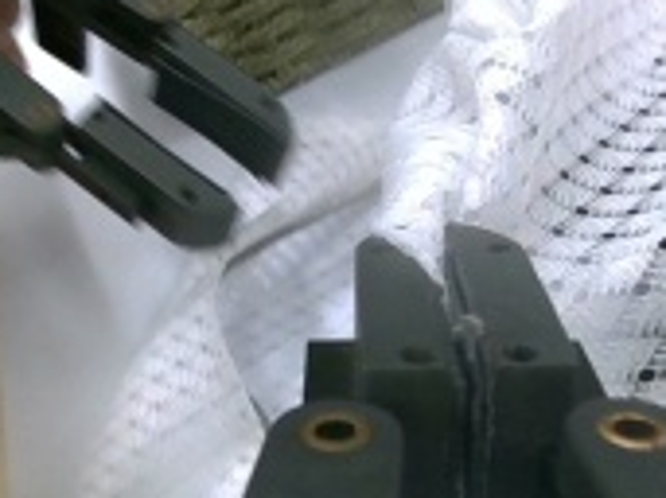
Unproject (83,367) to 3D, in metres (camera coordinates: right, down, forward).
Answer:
(-0.077, 0.037, 0.263)

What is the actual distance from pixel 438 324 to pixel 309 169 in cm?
18.7

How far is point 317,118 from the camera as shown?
0.297 m

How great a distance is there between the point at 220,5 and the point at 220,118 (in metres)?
0.098

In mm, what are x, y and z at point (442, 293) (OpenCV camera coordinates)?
(13, 5, 100)

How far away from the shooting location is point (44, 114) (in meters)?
0.184

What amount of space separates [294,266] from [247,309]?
0.019 m

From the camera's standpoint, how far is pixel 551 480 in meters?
0.080

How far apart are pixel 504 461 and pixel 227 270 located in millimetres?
184

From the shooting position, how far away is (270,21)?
299mm

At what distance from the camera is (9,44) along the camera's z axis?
0.761 ft

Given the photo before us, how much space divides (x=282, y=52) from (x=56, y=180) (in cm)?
10.4

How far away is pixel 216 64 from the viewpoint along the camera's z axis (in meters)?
0.208

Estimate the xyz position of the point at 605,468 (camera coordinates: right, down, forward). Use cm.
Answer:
(2.1, 1.7, 6.5)

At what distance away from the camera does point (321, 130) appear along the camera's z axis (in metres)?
0.290

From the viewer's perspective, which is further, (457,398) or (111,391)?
(111,391)

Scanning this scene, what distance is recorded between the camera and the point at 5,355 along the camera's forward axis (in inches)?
11.08

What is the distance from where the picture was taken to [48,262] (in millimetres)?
303

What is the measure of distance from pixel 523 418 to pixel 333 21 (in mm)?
246
